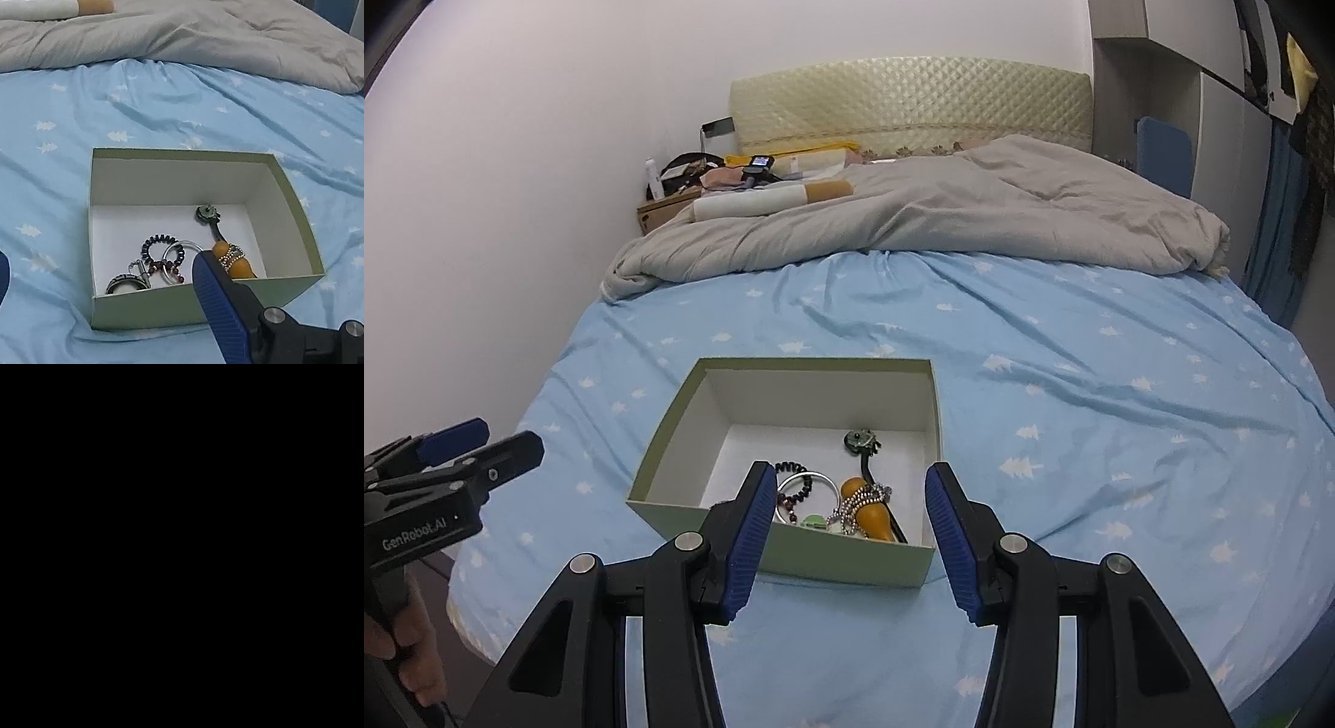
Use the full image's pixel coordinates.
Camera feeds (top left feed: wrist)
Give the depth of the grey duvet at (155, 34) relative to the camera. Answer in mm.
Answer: 692 millimeters
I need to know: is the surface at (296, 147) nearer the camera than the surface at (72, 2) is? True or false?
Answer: true
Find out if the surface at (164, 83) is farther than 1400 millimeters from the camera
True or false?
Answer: false
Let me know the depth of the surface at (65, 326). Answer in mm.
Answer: 285 millimeters
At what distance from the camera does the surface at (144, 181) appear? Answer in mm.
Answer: 387 millimeters
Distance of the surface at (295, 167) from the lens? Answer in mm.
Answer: 556 millimeters
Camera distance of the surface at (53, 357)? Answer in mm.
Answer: 258 millimeters
